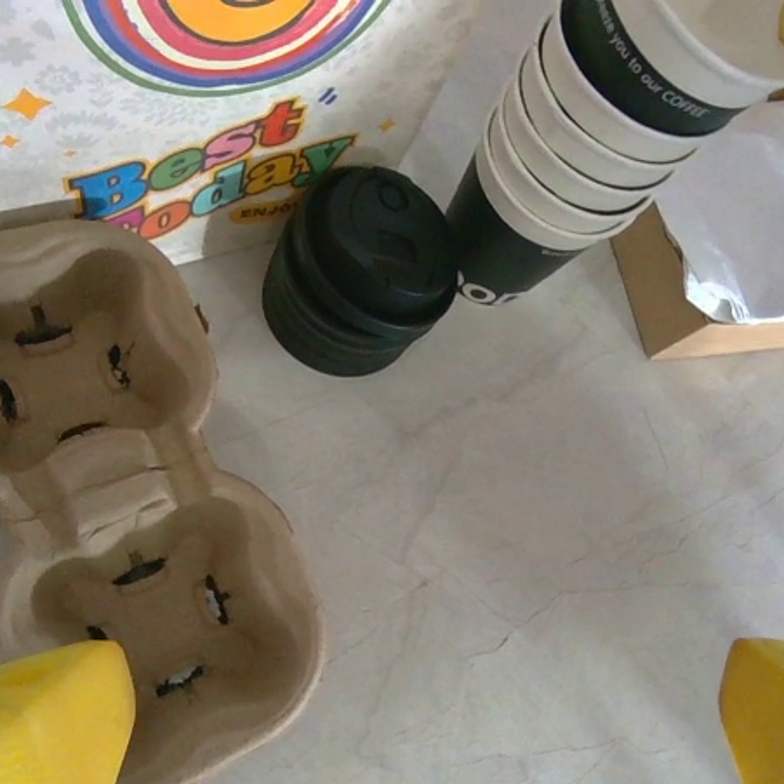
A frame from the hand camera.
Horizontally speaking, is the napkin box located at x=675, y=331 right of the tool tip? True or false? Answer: true
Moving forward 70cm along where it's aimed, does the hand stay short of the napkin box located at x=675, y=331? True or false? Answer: false
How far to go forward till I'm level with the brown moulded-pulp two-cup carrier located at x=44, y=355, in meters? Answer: 0.206m
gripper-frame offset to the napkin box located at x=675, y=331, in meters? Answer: right by 0.163m; down by 0.067m; forward by 0.347m
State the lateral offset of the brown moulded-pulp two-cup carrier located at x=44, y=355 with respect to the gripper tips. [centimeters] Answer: left by 16.1cm
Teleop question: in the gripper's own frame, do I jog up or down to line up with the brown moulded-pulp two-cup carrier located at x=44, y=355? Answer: down
